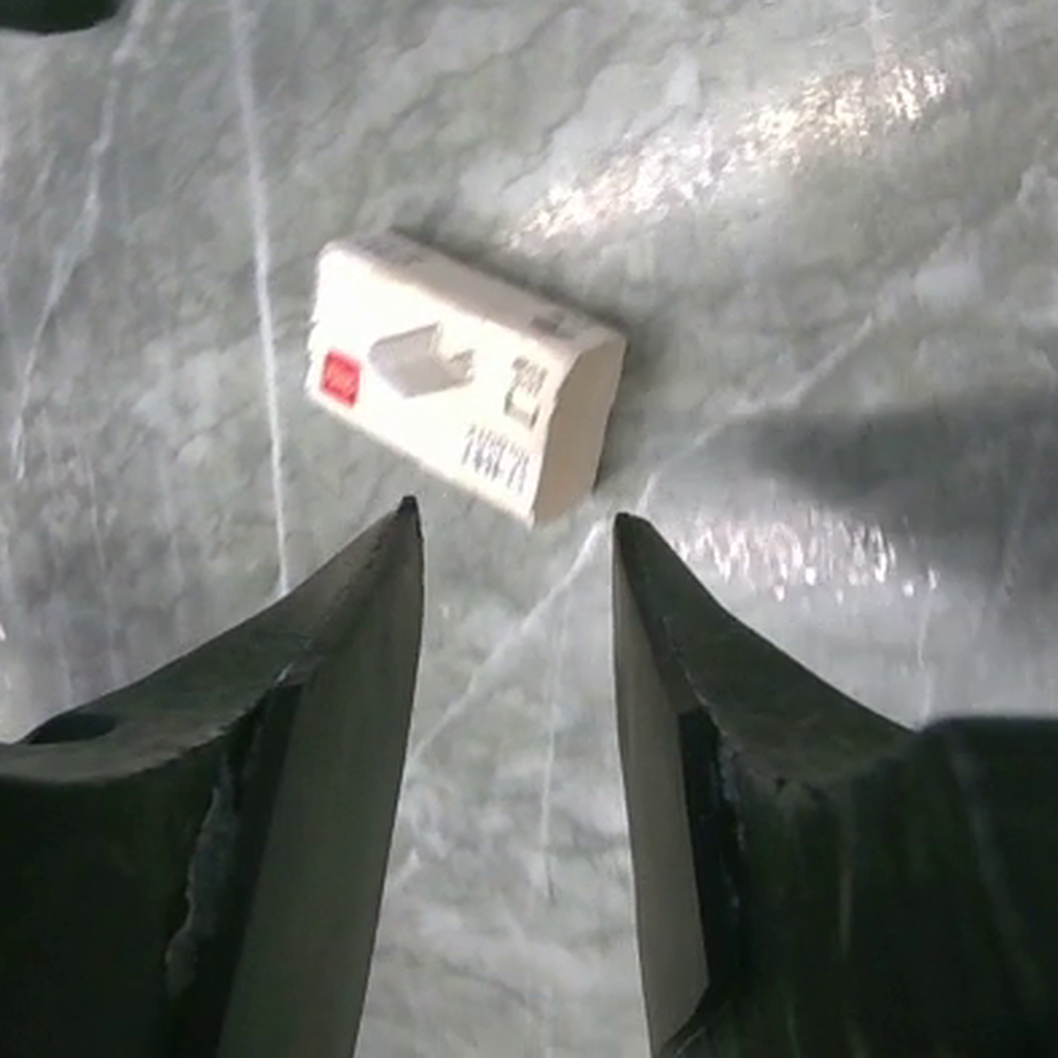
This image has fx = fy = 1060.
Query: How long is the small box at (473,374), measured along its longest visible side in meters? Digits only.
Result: 0.056
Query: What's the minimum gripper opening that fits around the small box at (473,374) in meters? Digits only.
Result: 0.034
